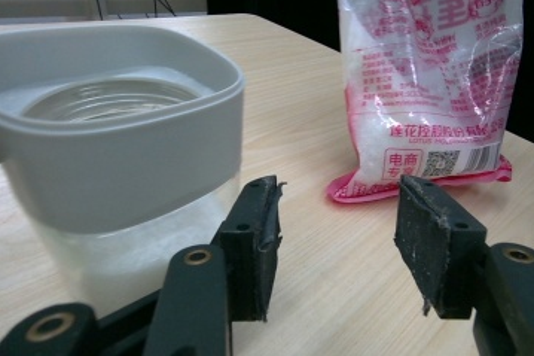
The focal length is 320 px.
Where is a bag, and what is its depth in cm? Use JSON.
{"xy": [430, 94], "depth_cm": 23.1}
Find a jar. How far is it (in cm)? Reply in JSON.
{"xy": [110, 148], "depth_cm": 8.3}
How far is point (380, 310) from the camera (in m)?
0.17
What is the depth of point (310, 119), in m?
0.31
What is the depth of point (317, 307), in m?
0.16
